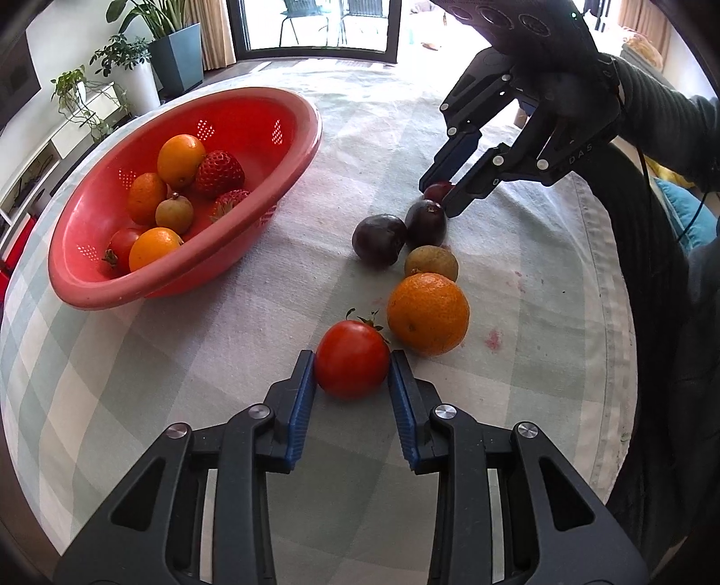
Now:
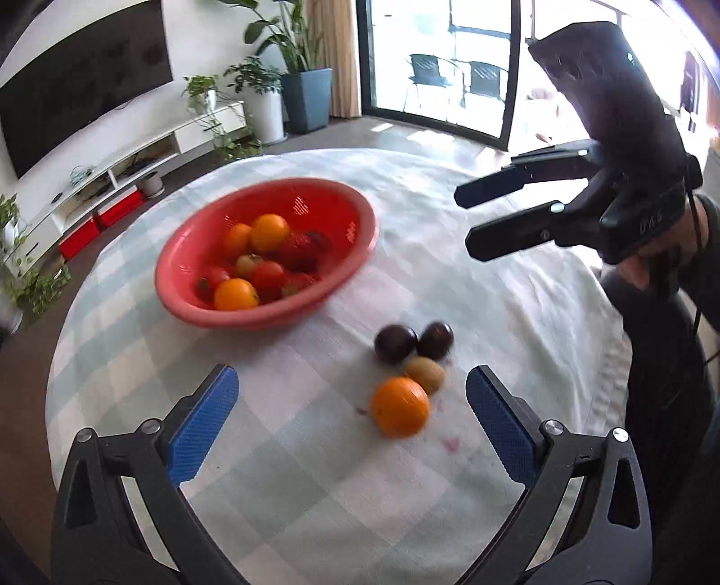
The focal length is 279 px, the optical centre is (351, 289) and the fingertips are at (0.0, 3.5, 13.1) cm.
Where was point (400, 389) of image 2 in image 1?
[426, 288]
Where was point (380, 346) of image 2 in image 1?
[365, 248]
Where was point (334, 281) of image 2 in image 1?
[275, 183]
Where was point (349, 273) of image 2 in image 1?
[293, 171]
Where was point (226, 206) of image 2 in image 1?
[116, 158]
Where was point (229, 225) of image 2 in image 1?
[127, 182]
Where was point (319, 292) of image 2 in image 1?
[259, 201]
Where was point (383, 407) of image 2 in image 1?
[415, 319]
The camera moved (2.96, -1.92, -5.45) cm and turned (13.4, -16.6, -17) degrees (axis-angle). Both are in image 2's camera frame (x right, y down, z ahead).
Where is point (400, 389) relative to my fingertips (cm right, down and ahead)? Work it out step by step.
Match in image 1: (426, 288)
Lens distortion: small
With the camera's turn undone = (426, 288) rotated by (-13.4, 16.6, 17) degrees = (513, 398)
Parallax in x = 513 − 400 = 113 px
Pixels from centre = 513 − 351 = 162 px
Depth = (focal length × move right − pixels from centre × move ahead) / parallax = (279 × 2.96 − 162 × (-5.45)) / 113 = (825.84 − (-882.9)) / 113 = 1708.74 / 113 = 15.1 cm
Right of the camera ≈ 2.8 cm
Down from the camera ≈ 5.7 cm
Offset = (right, down, depth) − fingertips = (2.8, 5.7, 15.1) − (0.0, 3.5, 13.1) = (2.8, 2.2, 2.0) cm
Between the fingers? no
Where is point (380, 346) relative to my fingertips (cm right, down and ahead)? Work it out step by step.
Match in image 1: (365, 248)
Lens distortion: small
With the camera's turn undone = (365, 248) rotated by (-13.4, 16.6, 17) degrees = (451, 331)
Parallax in x = 451 − 380 = 71 px
Pixels from centre = 451 − 351 = 100 px
Depth = (focal length × move right − pixels from centre × move ahead) / parallax = (279 × 2.96 − 100 × (-5.45)) / 71 = (825.84 − (-545)) / 71 = 1370.84 / 71 = 19.3 cm
Right of the camera = (x − centre x) × depth / focal length = (380 − 351) × 19.3 / 279 = 2.0 cm
Down from the camera = (y − centre y) × depth / focal length = (346 − 289) × 19.3 / 279 = 3.9 cm
Offset = (right, down, depth) − fingertips = (2.0, 3.9, 19.3) − (0.0, 3.5, 13.1) = (2.0, 0.4, 6.2) cm
Between the fingers? no
